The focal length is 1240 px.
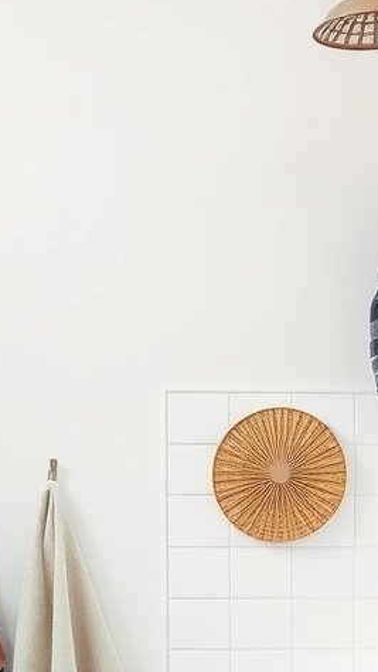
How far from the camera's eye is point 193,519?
9.46ft

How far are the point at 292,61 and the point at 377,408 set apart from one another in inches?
32.9

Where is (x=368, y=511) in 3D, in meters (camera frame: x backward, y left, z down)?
(-2.91, -0.42, 0.41)

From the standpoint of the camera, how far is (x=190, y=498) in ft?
9.48

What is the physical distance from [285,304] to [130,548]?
26.7 inches

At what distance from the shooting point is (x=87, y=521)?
288cm

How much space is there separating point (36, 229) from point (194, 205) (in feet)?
1.24

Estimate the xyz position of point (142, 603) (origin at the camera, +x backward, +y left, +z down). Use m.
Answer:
(-2.87, 0.11, 0.63)

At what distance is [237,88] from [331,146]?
26 centimetres

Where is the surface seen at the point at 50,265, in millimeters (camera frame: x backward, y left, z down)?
(-2949, 327, -165)

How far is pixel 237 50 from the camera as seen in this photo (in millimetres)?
3012

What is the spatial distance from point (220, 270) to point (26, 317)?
0.47m

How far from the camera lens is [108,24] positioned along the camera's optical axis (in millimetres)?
3016

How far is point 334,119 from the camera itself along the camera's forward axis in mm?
3001

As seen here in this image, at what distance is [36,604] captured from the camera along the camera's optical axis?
2.79 metres

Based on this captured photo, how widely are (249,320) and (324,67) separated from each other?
2.03ft

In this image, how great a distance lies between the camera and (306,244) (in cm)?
297

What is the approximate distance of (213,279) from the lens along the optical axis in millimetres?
2955
